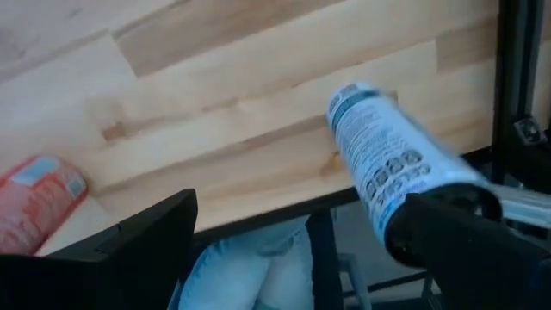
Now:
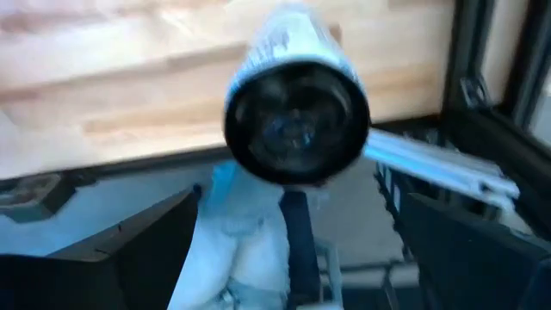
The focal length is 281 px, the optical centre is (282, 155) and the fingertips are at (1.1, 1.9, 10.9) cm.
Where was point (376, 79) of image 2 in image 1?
[437, 129]
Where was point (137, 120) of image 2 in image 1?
[216, 193]
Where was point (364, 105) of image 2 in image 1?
[496, 201]
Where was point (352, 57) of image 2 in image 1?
[413, 115]
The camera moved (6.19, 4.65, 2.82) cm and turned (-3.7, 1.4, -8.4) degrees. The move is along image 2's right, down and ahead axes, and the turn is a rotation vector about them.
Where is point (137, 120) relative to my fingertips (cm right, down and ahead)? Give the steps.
Match in image 1: (216, 193)
Lens distortion: small
With the camera's turn undone = (216, 193) rotated by (3.7, -1.4, 8.4) degrees = (206, 164)
Shift in x = 206 - 137 = 69 px
Pixels from centre = 206 - 282 = -76 px
Depth = (focal length * move right - pixels from centre * move ahead) / shift = (281 * 6.19 - (-76) * 2.82) / 69 = (1739.39 - (-214.32)) / 69 = 1953.71 / 69 = 28.3 cm
Right of the camera: about -14.8 cm
Down from the camera: about -3.6 cm
Offset = (right, down, depth) - fingertips = (-14.8, -3.6, 28.3) - (1.1, 1.9, 10.9) = (-15.9, -5.5, 17.4) cm
Is that point where the fingertips would close? no
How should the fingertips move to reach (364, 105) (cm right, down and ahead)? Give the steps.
Match in image 1: (496, 201)
Lens distortion: small
With the camera's turn undone = (496, 201) rotated by (3.7, -1.4, 8.4) degrees = (476, 211)
Shift in x = 476 - 364 = 112 px
Pixels from centre = 476 - 282 = 194 px
Depth = (focal length * move right - pixels from centre * move ahead) / shift = (281 * 6.19 - 194 * 2.82) / 112 = (1739.39 - 547.08) / 112 = 1192.31 / 112 = 10.6 cm
Right of the camera = (x - centre x) * depth / focal length = (364 - 282) * 10.6 / 281 = 3.1 cm
Down from the camera = (y - centre y) * depth / focal length = (105 - 155) * 10.6 / 281 = -1.9 cm
Offset = (right, down, depth) - fingertips = (3.1, -1.9, 10.6) - (1.1, 1.9, 10.9) = (2.0, -3.8, -0.3) cm
Is that point where the fingertips would close? no
